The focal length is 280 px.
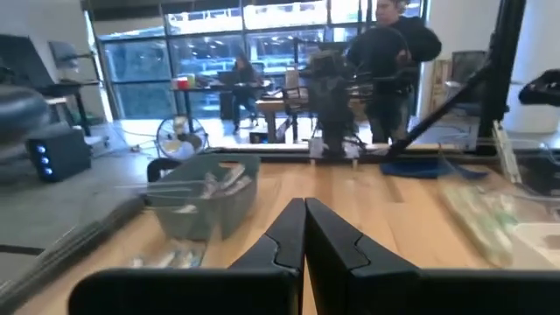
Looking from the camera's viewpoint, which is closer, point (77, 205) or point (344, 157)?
point (344, 157)

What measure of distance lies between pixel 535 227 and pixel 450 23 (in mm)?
4352

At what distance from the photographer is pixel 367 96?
1.871 ft

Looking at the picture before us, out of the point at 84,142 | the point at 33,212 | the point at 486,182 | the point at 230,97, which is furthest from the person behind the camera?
the point at 230,97

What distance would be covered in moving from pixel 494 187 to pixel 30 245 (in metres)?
2.672

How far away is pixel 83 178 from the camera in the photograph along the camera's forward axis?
10.473 ft

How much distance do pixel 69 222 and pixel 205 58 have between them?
3102 millimetres

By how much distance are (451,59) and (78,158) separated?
4.920 m

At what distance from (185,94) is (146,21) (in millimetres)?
1233

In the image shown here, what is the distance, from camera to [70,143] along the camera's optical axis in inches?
127.48

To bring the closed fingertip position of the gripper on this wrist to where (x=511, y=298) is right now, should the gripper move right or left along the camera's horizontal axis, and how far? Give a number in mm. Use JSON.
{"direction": "right", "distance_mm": 19}

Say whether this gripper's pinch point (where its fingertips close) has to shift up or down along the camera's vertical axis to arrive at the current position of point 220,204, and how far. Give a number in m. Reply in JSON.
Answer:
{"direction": "down", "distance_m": 0.044}

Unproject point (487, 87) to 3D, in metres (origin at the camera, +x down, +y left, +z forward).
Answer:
(-0.166, -0.473, 0.643)

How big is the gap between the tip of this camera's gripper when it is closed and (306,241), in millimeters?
24

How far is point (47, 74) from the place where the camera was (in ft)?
11.041

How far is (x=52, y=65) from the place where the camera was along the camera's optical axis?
11.266ft

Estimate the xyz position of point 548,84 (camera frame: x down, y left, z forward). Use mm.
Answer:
(-206, -726, 764)

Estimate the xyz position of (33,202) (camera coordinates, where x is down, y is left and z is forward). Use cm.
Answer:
(40.0, 233.7, 263.8)

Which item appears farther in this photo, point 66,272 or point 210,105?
point 210,105

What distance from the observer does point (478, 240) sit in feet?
1.283

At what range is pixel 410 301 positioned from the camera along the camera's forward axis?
0.037 meters

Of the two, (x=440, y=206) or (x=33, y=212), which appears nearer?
(x=440, y=206)

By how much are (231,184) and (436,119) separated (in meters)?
0.508

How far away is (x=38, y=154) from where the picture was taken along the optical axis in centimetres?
305.5

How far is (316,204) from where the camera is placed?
0.098 metres

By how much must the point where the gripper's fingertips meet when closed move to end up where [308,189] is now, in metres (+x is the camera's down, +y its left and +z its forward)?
(0.043, -0.047, 0.497)

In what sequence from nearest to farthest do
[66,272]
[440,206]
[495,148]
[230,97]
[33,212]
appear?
1. [66,272]
2. [440,206]
3. [495,148]
4. [33,212]
5. [230,97]
